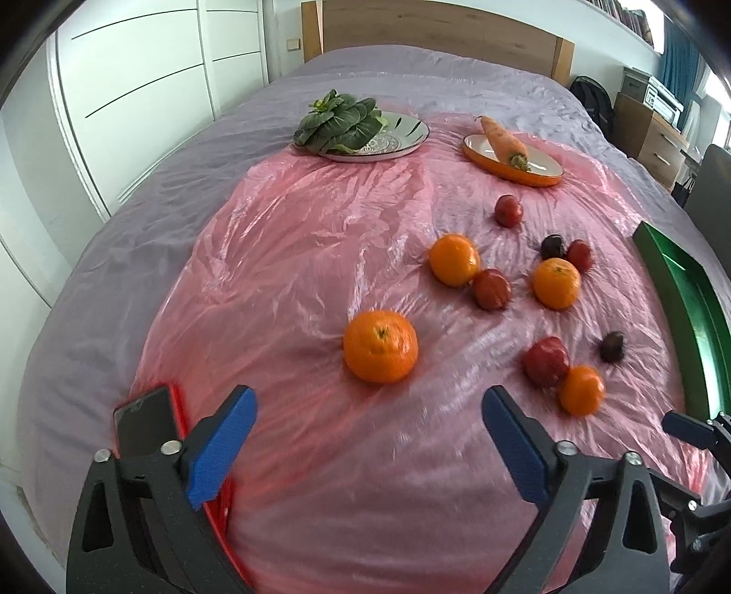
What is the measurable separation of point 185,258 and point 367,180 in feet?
0.661

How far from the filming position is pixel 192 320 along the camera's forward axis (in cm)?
18.4

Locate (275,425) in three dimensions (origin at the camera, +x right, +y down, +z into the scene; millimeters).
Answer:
(-53, 68, 149)

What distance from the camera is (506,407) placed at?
0.090 metres

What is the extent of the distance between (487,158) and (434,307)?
27.8 cm

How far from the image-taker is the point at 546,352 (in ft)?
0.516

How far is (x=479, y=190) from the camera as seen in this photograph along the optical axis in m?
0.289

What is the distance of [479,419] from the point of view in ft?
0.482

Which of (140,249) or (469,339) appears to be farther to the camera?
(140,249)

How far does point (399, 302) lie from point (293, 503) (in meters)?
0.147

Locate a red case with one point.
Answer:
(146, 425)

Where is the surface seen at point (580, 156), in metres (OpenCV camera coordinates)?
(0.395, -0.282, 0.346)

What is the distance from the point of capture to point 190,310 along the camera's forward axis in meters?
0.187

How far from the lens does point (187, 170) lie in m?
0.346

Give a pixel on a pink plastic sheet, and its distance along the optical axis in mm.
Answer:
(320, 237), 225 mm

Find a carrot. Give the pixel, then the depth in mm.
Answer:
(512, 155), 313 mm

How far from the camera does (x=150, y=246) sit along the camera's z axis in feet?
0.777

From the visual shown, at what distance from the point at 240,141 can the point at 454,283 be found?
0.436 meters

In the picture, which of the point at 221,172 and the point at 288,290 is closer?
the point at 288,290

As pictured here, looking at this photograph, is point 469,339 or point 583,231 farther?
point 583,231
